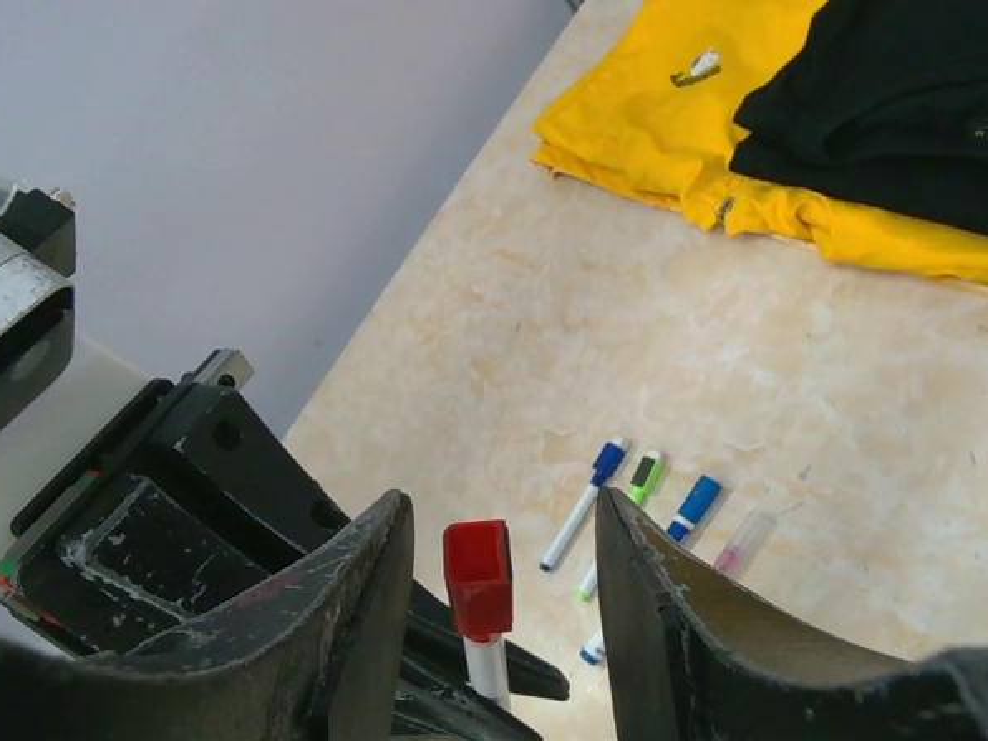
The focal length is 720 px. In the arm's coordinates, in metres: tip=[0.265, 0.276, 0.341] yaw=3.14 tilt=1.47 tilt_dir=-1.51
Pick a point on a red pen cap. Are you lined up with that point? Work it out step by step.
Red pen cap: pixel (478, 539)
Going straight down, the gripper lands at: (836, 725)
Gap right in the image ≈ -0.004 m
Gap up in the image ≈ -0.009 m (measured in the arm's xy plane; from this camera angle, the point appears above the landing spot)
Image right, in the arm's axes = (cos(yaw), sin(yaw)) = (cos(3.14), sin(3.14)) = (-1.000, 0.002)
Image up, in the arm's axes = (-sin(yaw), cos(yaw)) = (-0.002, -1.000)
Move = gap right × image right + gap up × image up = -0.004 × (-1.000, 0.002) + (-0.009) × (-0.002, -1.000) = (0.004, 0.009) m
Target = tip + move = (0.265, 0.276) + (0.004, 0.009) = (0.269, 0.285) m
Distance to move = √(0.004² + 0.009²) = 0.010 m
Lined up (within 0.02 m)? 0.010 < 0.02, so yes
